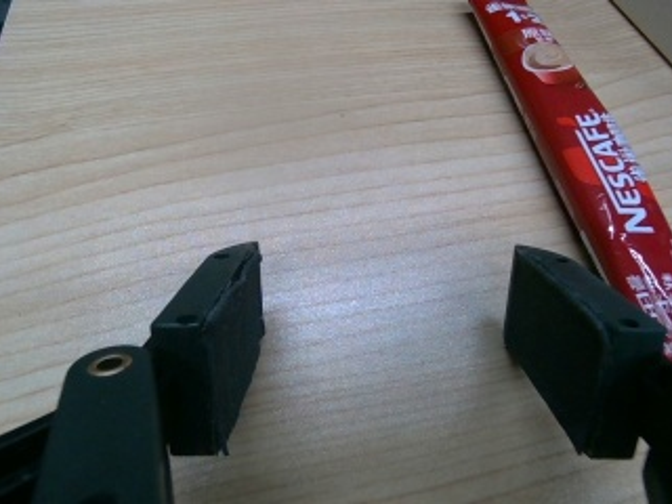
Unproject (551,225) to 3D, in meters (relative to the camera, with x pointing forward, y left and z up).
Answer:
(0.124, -0.059, 0.007)

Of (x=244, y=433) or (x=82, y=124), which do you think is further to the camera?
(x=82, y=124)

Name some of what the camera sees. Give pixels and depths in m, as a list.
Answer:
- table (213, 127): 0.142 m
- glossy red foil sachet (610, 198): 0.113 m

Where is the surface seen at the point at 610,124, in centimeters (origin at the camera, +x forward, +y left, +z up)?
(12.4, -7.6, 3.5)

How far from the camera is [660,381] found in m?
0.061

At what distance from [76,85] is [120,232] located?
0.065 m

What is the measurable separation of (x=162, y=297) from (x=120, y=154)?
0.051 m

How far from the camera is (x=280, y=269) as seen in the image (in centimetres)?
11.7

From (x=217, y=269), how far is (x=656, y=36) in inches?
6.95

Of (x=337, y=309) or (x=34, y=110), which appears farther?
(x=34, y=110)

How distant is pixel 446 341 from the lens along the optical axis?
0.354 ft

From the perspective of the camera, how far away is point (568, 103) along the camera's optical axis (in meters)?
0.128

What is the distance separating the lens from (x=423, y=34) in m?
0.166

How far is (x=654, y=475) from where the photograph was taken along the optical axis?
0.202 ft

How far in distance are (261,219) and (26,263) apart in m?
0.061

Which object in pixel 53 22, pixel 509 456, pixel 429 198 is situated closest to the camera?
pixel 509 456

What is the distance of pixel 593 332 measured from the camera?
0.212 ft

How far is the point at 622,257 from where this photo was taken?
10.7cm
